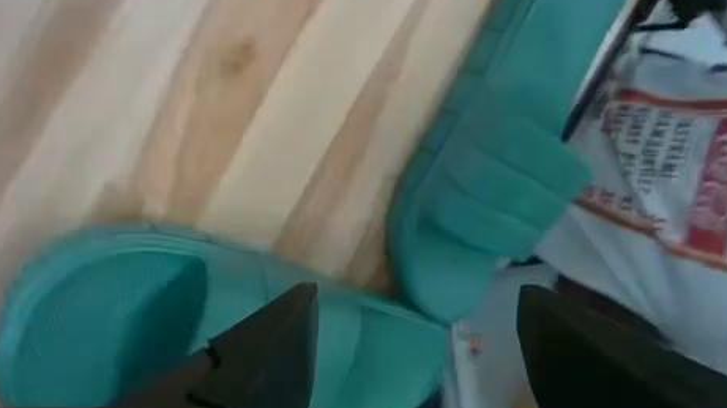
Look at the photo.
How far is the point at (320, 243) from me, looking through this camera?
Answer:
About 0.286 metres.
Seen from the camera, which is farther off, the point at (505, 24) or the point at (155, 312)?
Answer:
The point at (505, 24).
How far off is the point at (160, 318) from whoever took this picture?
Answer:
About 0.206 metres.
The point at (238, 271) — depth?
Answer:
About 0.215 metres.
From where this photo was taken, how far away is the point at (153, 95)?
Answer:
About 0.199 metres.
Give the depth of the point at (180, 227) relative to the camera.
Answer:
About 0.227 metres.
How far apart, point to point, are the point at (505, 24) and the point at (155, 312)?
Answer:
About 0.235 metres.
